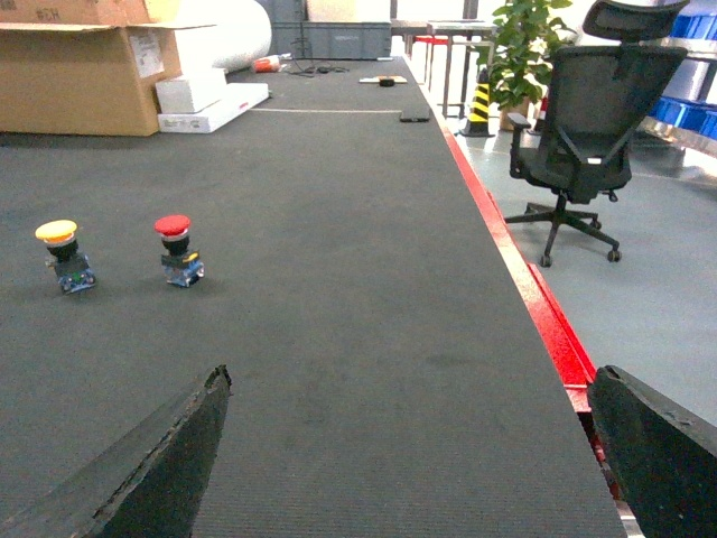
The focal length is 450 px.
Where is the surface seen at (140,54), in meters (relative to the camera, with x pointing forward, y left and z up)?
(1.077, 0.541, 0.540)

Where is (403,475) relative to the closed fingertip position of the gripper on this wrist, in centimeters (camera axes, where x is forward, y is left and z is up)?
(22.3, -1.8, -11.9)

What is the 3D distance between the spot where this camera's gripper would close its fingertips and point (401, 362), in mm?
329

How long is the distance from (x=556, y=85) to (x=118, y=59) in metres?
1.583

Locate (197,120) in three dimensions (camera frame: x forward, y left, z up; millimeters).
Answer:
(1154, 432, 407)

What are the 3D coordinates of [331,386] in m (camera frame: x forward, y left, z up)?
(0.397, 0.031, -0.095)

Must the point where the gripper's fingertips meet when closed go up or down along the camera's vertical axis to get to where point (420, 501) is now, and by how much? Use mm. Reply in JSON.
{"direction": "down", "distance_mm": 130}

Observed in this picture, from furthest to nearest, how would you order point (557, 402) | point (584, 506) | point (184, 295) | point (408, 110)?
point (408, 110), point (184, 295), point (557, 402), point (584, 506)

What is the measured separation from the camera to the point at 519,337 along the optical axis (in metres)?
0.460

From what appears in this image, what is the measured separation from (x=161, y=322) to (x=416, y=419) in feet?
0.936

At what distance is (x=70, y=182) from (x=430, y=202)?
0.681m

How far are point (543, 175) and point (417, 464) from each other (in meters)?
2.013

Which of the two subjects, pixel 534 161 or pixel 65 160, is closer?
pixel 65 160

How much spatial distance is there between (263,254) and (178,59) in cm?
95.3

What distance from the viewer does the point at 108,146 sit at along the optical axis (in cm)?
106.0

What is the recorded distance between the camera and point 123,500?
0.206 feet

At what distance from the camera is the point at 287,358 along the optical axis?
1.403ft

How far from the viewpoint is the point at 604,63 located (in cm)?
175.6

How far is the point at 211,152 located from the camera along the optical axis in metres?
1.023

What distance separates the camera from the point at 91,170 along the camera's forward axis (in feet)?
2.998

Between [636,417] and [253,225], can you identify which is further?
[253,225]

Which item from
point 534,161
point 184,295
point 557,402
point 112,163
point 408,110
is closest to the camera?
point 557,402

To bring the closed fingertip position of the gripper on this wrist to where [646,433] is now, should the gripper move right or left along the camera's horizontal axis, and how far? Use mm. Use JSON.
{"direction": "right", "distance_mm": 43}

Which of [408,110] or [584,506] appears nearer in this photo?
[584,506]

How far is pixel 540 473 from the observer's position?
32.7 centimetres

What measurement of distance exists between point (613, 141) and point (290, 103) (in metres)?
1.438

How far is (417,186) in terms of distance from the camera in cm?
84.9
